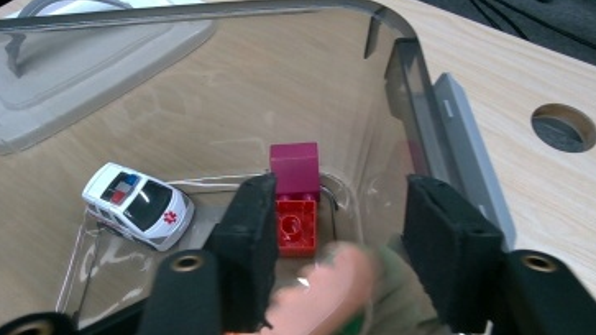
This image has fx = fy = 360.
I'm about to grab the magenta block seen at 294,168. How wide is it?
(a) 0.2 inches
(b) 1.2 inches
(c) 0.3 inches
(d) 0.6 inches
b
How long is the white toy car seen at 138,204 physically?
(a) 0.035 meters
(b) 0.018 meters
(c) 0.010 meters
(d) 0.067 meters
d
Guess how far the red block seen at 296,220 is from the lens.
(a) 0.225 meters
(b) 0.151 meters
a
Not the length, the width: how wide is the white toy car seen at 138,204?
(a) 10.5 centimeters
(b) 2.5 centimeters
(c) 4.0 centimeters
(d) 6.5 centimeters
c
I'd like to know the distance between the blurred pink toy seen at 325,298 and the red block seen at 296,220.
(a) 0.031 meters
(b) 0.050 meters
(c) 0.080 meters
b
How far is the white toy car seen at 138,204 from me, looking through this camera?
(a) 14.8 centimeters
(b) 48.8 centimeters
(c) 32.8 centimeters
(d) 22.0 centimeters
d
